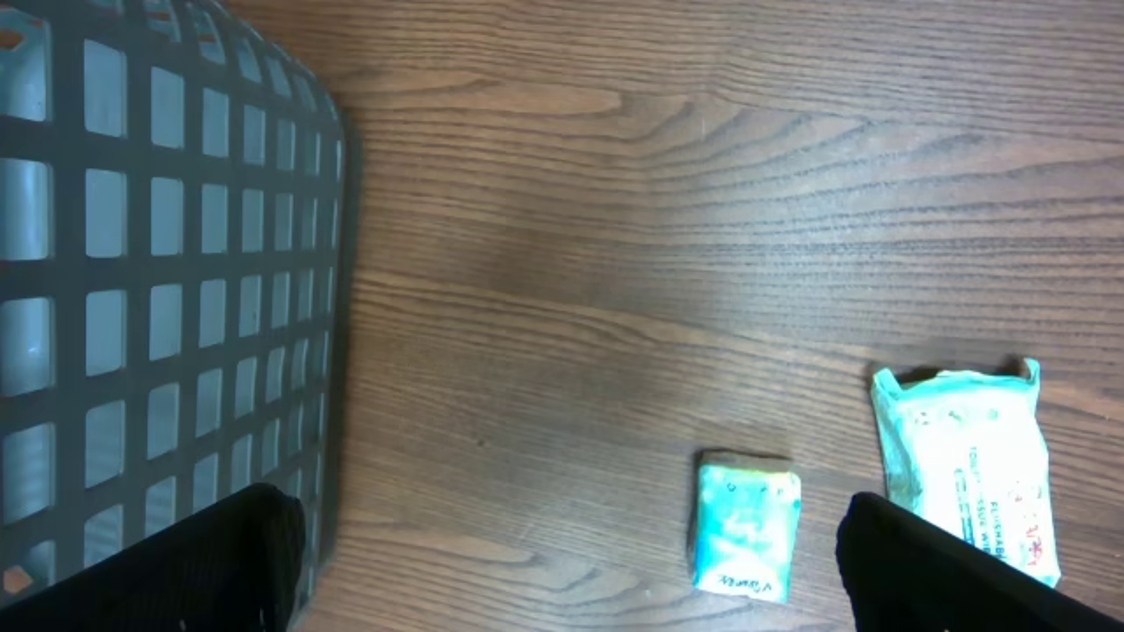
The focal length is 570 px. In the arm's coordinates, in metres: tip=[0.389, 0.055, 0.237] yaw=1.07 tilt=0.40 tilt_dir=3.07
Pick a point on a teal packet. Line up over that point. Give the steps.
Teal packet: at (747, 511)
Spot straight below the gripper: (633, 335)
Gap right in the image ≈ 0.065 m
Gap up in the image ≈ -0.090 m
Image right, in the arm's axes = (cos(yaw), sin(yaw)) = (cos(1.07), sin(1.07)) = (0.480, 0.877)
Image up, in the arm's axes = (-sin(yaw), cos(yaw)) = (-0.877, 0.480)
Move = gap right * image right + gap up * image up = 0.065 * (0.480, 0.877) + (-0.090) * (-0.877, 0.480) = (0.110, 0.014) m
Target = tip + move = (0.389, 0.055) + (0.110, 0.014) = (0.499, 0.069) m
Length of the move = sqrt(0.110^2 + 0.014^2) = 0.111 m
Lined up to begin with (within 0.02 m)? 0.111 >= 0.02, so no
